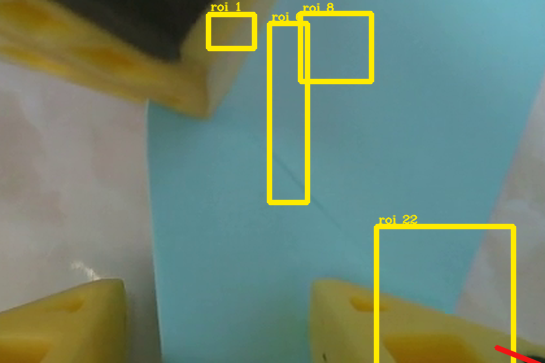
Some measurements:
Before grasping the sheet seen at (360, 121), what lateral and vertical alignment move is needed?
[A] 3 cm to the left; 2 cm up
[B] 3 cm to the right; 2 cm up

[B] 3 cm to the right; 2 cm up

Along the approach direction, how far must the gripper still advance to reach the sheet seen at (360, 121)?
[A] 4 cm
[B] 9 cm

[A] 4 cm

